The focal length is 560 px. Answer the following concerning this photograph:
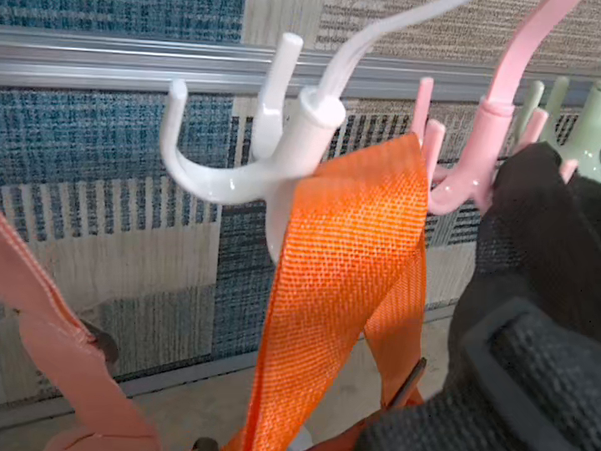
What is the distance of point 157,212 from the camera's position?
0.590 m

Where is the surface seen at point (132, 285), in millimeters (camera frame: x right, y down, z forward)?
(-173, 63, 629)

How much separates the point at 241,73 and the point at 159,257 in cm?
22.9

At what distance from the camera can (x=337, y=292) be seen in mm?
161

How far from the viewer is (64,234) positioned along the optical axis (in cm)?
56.3

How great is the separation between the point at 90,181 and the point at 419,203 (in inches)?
17.30

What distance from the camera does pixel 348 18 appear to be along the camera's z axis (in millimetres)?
541

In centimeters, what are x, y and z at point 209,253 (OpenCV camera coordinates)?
(-9.6, 3.2, 64.7)

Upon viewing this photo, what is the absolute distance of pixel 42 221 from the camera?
0.547 metres

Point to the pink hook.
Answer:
(491,159)

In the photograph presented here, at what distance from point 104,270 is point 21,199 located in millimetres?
108

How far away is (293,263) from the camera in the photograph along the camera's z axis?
0.508 ft

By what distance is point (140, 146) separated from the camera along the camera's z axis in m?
0.542

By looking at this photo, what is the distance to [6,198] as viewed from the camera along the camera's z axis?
20.53 inches
